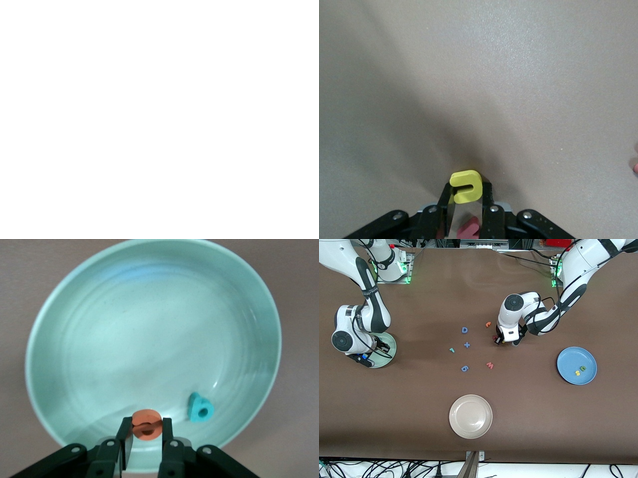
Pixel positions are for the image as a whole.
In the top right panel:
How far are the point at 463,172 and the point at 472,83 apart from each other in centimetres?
6.7

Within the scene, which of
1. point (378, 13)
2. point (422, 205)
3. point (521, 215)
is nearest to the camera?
point (521, 215)

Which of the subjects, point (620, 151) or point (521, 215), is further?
point (620, 151)

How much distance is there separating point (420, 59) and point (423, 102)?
3.1 cm

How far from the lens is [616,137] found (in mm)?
148

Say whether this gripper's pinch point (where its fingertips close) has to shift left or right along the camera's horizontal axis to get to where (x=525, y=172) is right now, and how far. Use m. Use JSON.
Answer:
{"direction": "right", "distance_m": 0.047}

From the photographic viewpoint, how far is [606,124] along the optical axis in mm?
146

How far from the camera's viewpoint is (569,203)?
157 mm

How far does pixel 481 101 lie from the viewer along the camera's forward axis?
0.470ft

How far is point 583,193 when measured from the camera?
0.15 meters

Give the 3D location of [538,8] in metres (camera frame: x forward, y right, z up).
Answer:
(0.133, 0.041, 0.079)

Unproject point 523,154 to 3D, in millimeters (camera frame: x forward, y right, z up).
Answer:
(150, 34, -25)

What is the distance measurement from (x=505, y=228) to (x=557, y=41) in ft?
0.42

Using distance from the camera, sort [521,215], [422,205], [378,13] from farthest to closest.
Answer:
[422,205] > [378,13] > [521,215]

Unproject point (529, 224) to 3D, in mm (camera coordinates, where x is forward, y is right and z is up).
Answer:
(101, 26, -54)

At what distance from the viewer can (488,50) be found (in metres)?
0.14

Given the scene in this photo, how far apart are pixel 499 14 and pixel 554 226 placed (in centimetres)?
13.6

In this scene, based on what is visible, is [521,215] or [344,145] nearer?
[521,215]

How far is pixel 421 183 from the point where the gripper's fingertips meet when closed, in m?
0.04

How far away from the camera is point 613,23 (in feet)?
0.44

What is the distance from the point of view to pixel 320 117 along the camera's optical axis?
0.14 meters

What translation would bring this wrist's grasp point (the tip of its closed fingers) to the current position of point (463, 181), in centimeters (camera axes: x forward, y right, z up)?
(-2.1, -0.2, 1.8)

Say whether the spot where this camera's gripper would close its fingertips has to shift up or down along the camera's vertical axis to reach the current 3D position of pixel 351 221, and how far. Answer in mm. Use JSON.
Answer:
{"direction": "down", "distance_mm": 21}

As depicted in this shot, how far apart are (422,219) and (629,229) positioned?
170 mm

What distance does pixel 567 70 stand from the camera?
0.14 metres

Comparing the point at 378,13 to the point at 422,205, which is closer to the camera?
the point at 378,13

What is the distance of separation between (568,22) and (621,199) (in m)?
0.14
